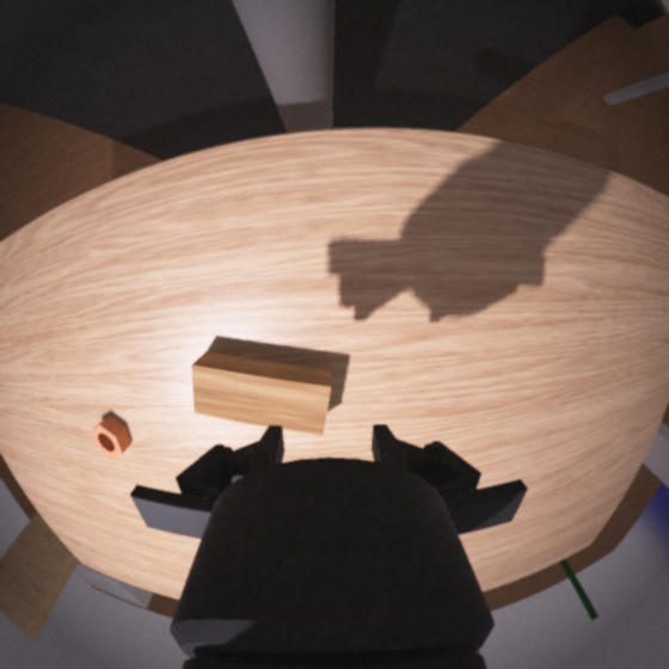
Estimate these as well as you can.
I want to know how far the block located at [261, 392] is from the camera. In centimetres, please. 16.7 centimetres
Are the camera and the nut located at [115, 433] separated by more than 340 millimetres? No
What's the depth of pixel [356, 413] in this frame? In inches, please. 7.9 inches
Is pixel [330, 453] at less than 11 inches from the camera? Yes
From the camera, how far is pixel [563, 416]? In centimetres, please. 20.9 centimetres
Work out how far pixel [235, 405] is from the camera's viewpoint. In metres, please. 0.170 metres
